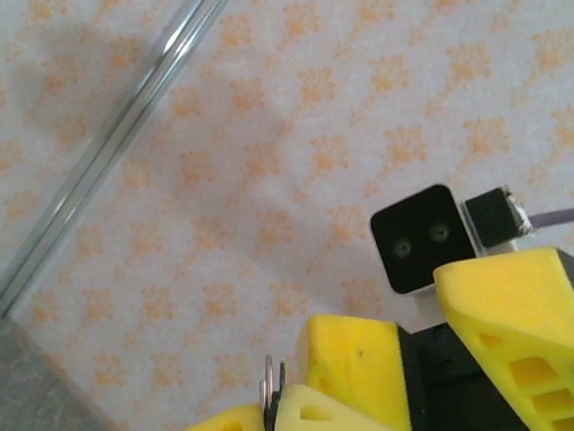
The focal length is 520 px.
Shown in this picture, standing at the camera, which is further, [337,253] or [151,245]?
[151,245]

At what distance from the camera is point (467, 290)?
0.130 m

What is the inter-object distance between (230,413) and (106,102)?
69.2 cm

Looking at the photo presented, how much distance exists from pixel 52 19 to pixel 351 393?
55.3 cm

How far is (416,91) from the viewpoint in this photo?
654mm

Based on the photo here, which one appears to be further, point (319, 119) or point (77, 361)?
point (77, 361)

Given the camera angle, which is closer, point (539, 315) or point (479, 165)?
point (539, 315)

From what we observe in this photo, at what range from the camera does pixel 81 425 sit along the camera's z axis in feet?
2.095

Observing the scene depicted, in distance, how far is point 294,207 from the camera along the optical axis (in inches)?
26.78

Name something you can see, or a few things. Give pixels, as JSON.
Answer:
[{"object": "keyring", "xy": [271, 386]}]

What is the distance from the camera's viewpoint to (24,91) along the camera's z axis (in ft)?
1.906

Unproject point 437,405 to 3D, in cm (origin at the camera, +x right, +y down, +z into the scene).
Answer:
(5.6, 7.2, 19.6)

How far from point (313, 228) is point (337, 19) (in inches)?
10.90

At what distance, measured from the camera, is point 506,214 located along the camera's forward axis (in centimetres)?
21.8

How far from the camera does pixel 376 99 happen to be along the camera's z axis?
2.184 feet

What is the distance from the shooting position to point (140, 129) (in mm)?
743

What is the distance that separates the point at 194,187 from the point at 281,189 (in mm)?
125

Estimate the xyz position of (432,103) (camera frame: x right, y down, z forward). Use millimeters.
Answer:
(178, -138, 648)
